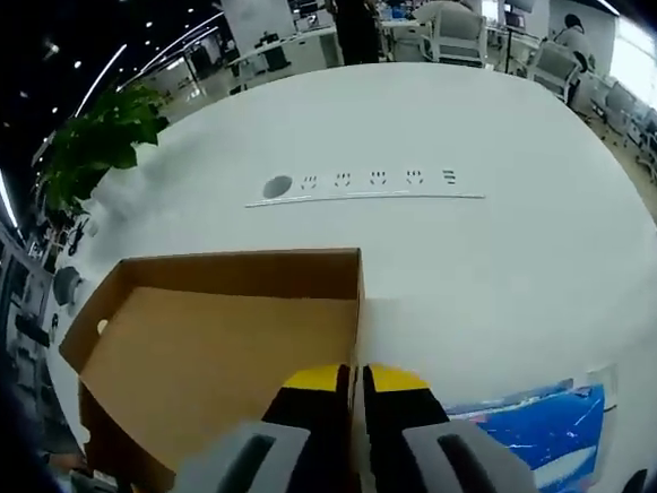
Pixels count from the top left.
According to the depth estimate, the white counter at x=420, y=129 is 11.8 in from the camera.
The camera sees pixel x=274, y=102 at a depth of 19.7 in.
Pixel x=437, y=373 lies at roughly 5.6 in from the camera.
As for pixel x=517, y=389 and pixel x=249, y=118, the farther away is pixel x=249, y=118.
